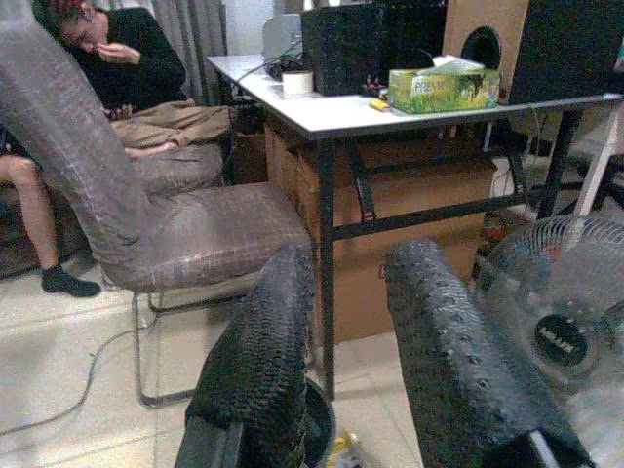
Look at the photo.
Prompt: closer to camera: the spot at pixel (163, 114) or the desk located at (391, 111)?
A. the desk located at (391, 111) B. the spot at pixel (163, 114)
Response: A. the desk located at (391, 111)

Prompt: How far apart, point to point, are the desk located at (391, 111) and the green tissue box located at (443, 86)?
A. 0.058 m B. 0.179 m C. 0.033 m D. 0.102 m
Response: D. 0.102 m

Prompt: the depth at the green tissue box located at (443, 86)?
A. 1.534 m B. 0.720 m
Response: B. 0.720 m

